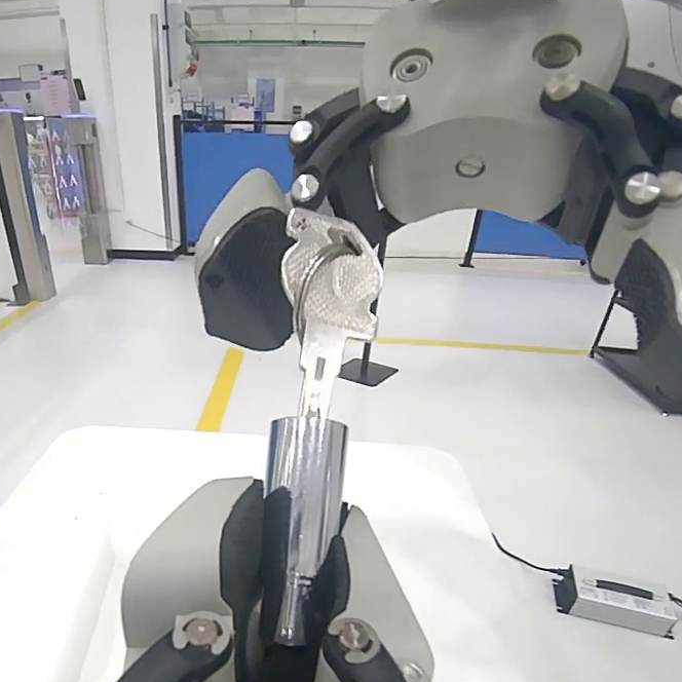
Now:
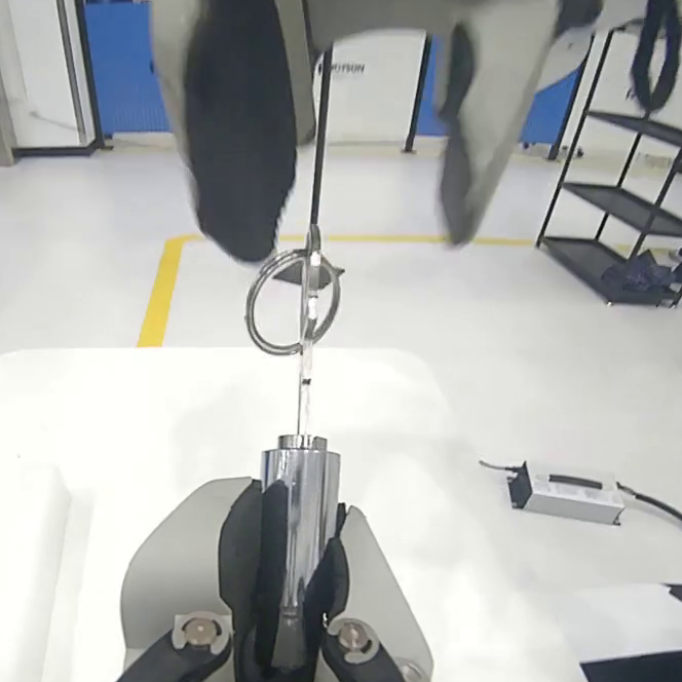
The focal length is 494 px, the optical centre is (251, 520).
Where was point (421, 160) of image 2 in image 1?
[478, 274]
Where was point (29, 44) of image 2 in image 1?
[131, 164]
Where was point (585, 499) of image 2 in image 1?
[635, 608]
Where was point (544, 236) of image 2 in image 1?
[598, 346]
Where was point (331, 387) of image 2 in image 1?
[365, 478]
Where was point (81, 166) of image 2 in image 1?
[165, 269]
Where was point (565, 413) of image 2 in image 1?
[615, 519]
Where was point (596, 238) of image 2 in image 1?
hidden
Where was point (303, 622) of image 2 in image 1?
moved
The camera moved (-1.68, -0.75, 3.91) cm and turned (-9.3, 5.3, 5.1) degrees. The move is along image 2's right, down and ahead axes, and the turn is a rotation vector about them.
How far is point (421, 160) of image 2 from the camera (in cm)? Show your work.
In image 1: (478, 274)
Lens distortion: too large to triangulate
Estimated depth ~ 412.4 cm
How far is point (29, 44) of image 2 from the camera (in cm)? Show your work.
In image 1: (131, 164)
Lens distortion: too large to triangulate
Estimated depth ~ 361.6 cm
